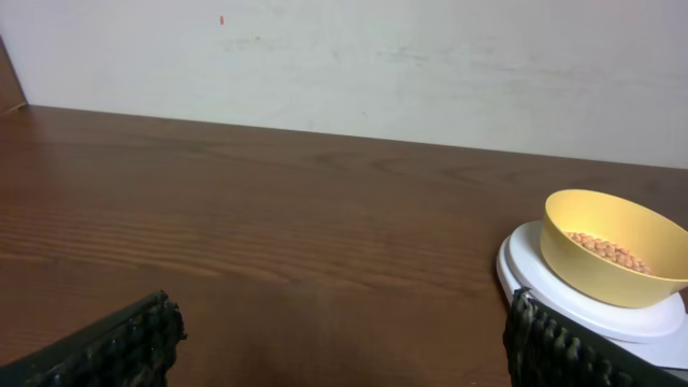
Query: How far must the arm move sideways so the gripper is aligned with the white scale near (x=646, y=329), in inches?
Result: Right by 9 inches
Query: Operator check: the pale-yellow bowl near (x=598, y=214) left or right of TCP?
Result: Right
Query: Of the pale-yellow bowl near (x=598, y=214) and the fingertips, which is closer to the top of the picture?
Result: The pale-yellow bowl near (x=598, y=214)
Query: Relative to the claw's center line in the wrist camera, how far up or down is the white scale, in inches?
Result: Down by 5 inches
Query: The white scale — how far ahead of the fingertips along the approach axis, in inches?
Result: 5 inches
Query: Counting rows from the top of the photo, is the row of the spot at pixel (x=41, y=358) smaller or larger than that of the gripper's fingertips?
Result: Larger
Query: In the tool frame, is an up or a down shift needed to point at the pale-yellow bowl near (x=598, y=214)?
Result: Down
